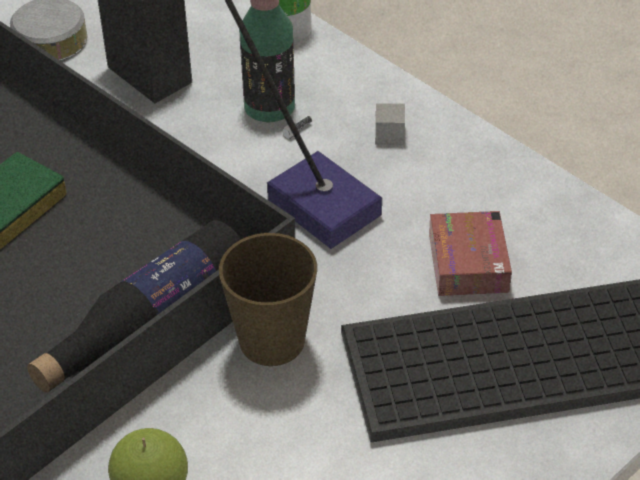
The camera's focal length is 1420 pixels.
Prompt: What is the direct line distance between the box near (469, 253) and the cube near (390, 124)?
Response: around 0.20 m

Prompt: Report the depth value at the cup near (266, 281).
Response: around 1.32 m

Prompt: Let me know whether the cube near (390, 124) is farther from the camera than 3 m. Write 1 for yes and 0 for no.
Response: 0

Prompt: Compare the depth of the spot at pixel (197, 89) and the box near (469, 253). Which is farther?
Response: the spot at pixel (197, 89)

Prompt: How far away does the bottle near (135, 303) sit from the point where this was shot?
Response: around 1.27 m

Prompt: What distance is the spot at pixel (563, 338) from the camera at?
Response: around 1.31 m

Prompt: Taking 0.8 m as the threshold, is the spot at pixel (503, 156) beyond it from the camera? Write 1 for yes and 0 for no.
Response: 1

